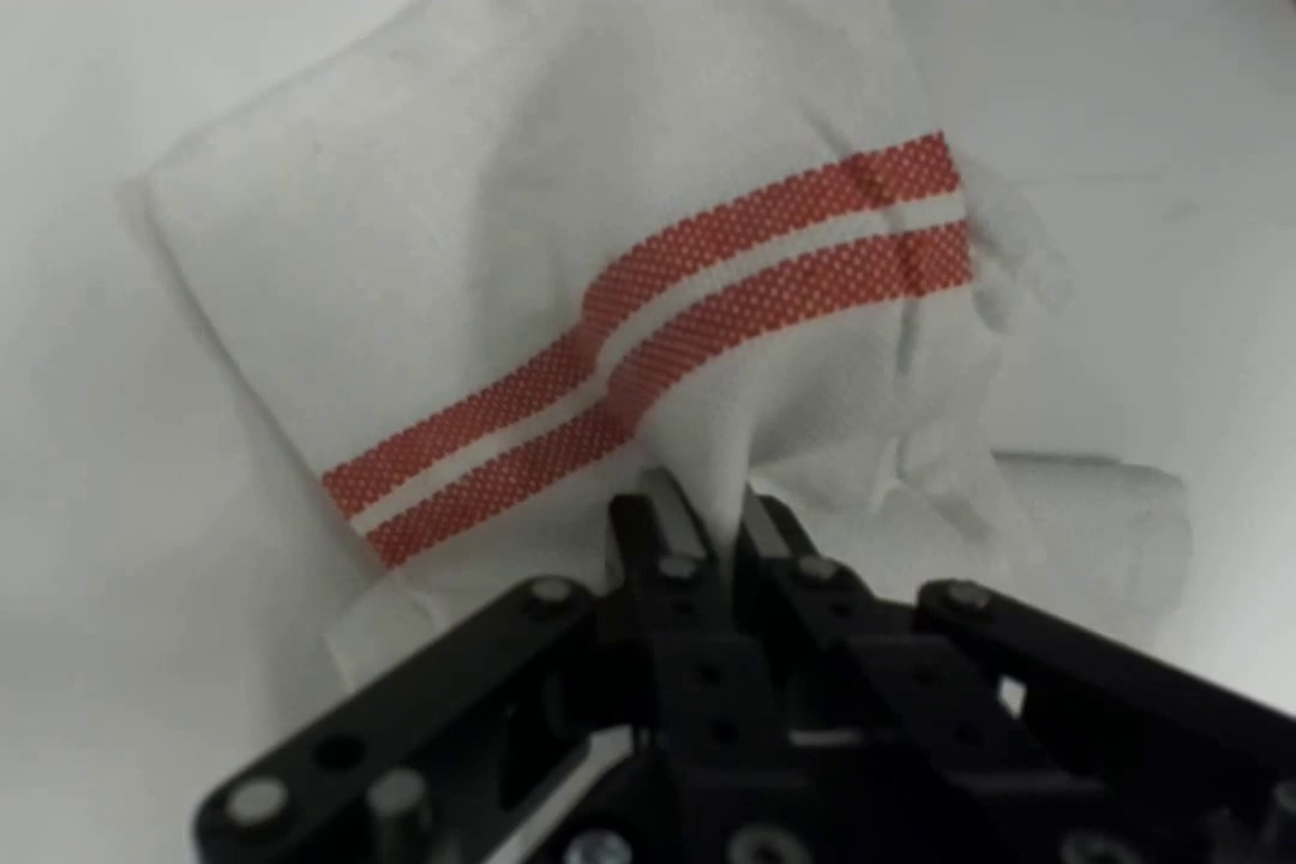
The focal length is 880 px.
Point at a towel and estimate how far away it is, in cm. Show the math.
Pixel: (589, 244)
Edge pixels: (236, 364), (1044, 241)
Apparent size = sqrt((1044 - 236)**2 + (364 - 241)**2) = 817 px
True size ~ 17.2 cm
Depth = focal length * true size / apparent size = 880 * 17.2 / 817 = 18.5 cm
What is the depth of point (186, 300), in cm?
17.8
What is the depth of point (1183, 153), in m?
0.200
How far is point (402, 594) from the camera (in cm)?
18.6
